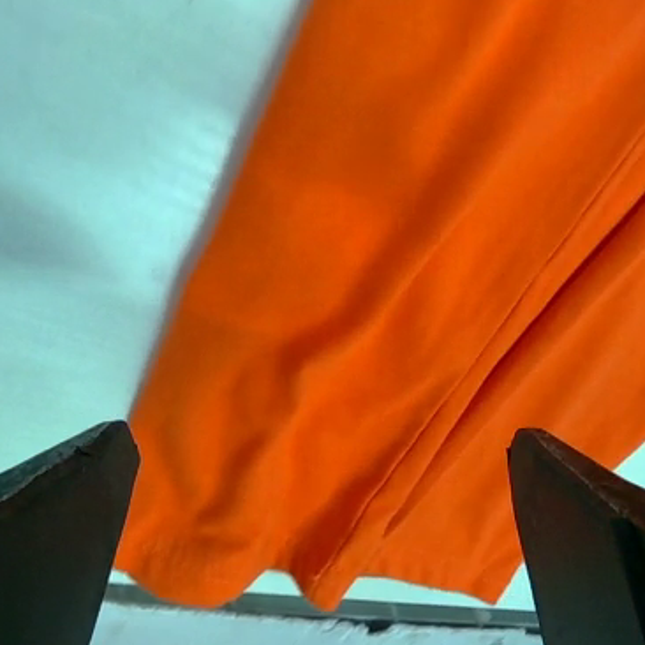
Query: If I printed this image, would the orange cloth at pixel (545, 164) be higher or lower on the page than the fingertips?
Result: higher
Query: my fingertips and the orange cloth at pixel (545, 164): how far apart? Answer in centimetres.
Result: 10.7
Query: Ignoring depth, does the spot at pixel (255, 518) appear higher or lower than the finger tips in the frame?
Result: lower
